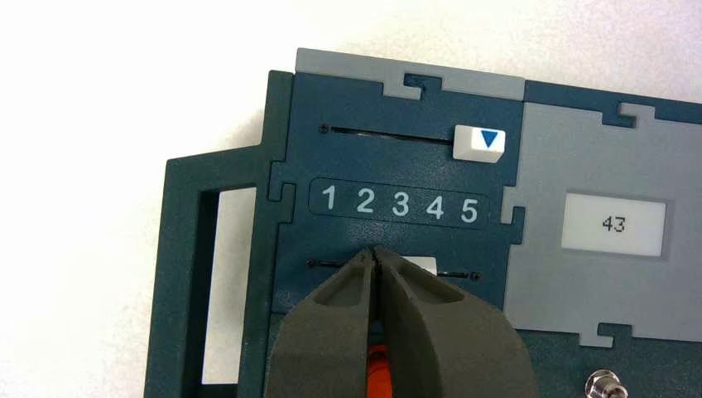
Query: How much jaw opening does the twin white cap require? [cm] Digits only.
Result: 1.9
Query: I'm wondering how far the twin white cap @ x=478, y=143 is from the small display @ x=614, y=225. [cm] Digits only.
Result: 8.0
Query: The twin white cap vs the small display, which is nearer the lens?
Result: twin white cap
